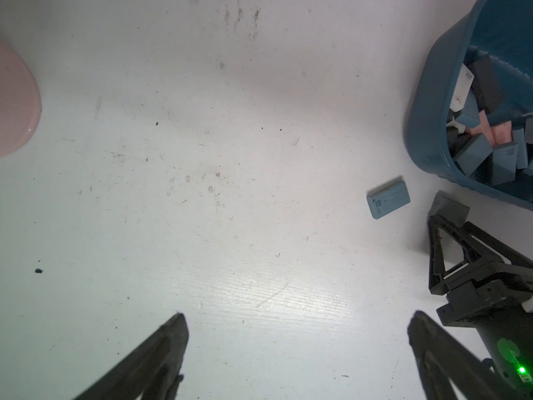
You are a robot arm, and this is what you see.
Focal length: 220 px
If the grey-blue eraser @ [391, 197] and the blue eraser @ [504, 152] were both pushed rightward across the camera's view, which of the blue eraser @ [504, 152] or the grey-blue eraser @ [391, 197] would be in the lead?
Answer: The blue eraser
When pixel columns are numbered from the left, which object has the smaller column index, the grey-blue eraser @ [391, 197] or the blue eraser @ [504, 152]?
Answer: The grey-blue eraser
